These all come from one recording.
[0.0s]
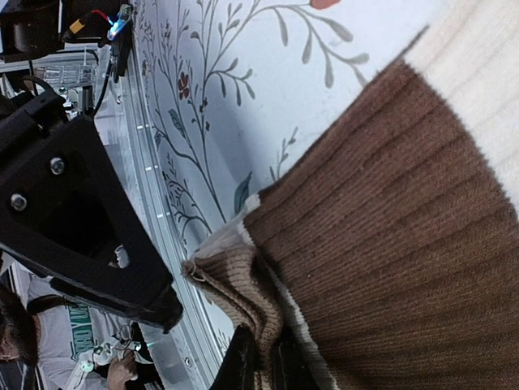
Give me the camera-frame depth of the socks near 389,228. Roughly 2.2 inches
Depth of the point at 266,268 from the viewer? Roughly 3.5 inches
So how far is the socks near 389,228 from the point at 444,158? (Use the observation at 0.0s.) Roughly 0.8 inches
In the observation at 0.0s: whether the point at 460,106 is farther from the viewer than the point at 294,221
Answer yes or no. No
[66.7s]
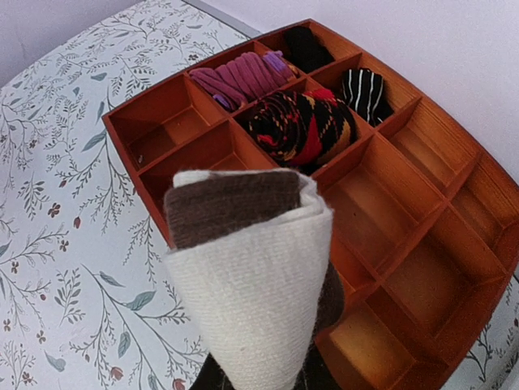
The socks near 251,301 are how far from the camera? Roughly 2.4 inches
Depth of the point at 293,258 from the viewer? Roughly 2.6 inches
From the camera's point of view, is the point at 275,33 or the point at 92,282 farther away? The point at 275,33
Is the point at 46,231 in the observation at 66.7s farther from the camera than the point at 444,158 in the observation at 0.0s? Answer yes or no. Yes
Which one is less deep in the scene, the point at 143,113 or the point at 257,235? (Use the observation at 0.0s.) The point at 257,235
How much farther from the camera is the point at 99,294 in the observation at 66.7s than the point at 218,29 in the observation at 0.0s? 3.8 inches
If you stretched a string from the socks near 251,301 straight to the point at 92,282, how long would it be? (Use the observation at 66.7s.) Roughly 8.3 inches
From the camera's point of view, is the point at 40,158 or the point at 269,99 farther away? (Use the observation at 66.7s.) The point at 40,158
